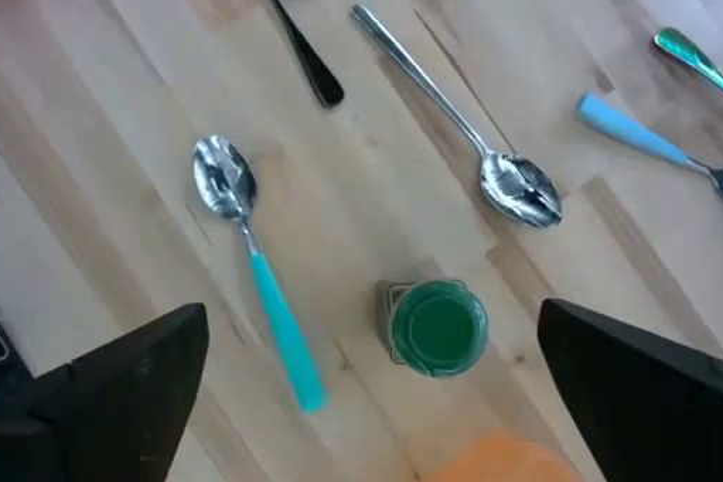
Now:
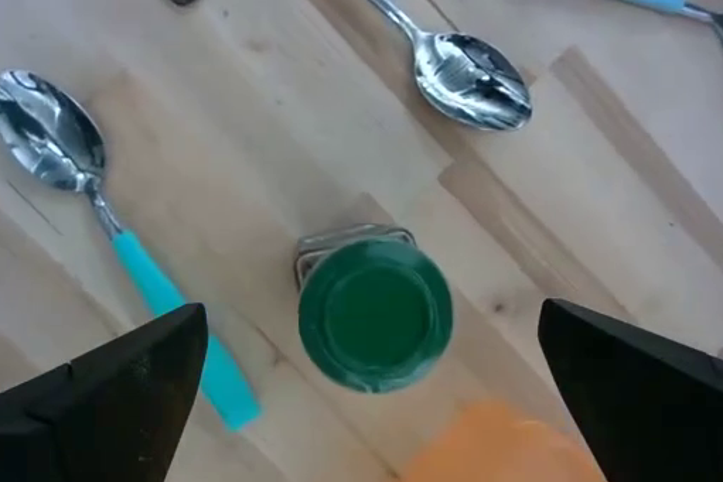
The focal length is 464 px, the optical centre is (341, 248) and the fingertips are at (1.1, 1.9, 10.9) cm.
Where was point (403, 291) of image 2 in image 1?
[459, 315]
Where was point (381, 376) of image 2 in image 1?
[437, 366]
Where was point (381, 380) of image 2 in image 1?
[436, 369]
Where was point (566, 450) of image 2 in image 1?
[555, 465]
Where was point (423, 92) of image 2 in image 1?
[485, 192]
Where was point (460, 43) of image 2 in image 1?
[516, 163]
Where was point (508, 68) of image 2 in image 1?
[548, 185]
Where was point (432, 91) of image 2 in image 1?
[491, 192]
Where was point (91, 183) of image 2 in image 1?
[245, 216]
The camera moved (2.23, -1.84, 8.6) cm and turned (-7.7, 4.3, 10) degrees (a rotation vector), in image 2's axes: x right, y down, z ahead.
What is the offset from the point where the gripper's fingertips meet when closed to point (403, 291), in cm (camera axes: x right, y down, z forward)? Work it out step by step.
In image 1: (459, 315)
Lens distortion: small
With the camera's turn undone = (459, 315) rotated by (7.7, -4.3, -10) degrees = (426, 234)
Disparity in y = 234 - 291 = -57 px
Pixels from centre = 234 - 248 = -14 px
Depth = (focal length × move down - pixels from centre × move ahead) / disparity = (464 × (-1.84) - (-14) × 8.6) / (-57) = (-853.76 - (-120.4)) / (-57) = -733.36 / (-57) = 12.9 cm
Right of the camera = (x - centre x) × depth / focal length = (403 - 341) × 12.9 / 464 = 1.7 cm
Down from the camera = (y - centre y) × depth / focal length = (291 - 248) × 12.9 / 464 = 1.2 cm
Offset = (right, down, depth) - fingertips = (1.7, 1.2, 12.9) - (1.1, 1.9, 10.9) = (0.6, -0.7, 2.0) cm
Between the fingers? no
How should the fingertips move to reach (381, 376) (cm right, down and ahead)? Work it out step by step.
In image 1: (437, 366)
Lens distortion: small
With the camera's turn undone = (437, 366) rotated by (7.7, -4.3, -10) degrees = (413, 286)
Disparity in y = 286 - 376 = -90 px
Pixels from centre = 286 - 248 = 38 px
Depth = (focal length × move down - pixels from centre × move ahead) / disparity = (464 × (-1.84) - 38 × 8.6) / (-90) = (-853.76 - 326.8) / (-90) = -1180.56 / (-90) = 13.1 cm
Right of the camera = (x - centre x) × depth / focal length = (381 - 341) × 13.1 / 464 = 1.1 cm
Down from the camera = (y - centre y) × depth / focal length = (376 - 248) × 13.1 / 464 = 3.6 cm
Offset = (right, down, depth) - fingertips = (1.1, 3.6, 13.1) - (1.1, 1.9, 10.9) = (0.0, 1.7, 2.2) cm
Between the fingers? no
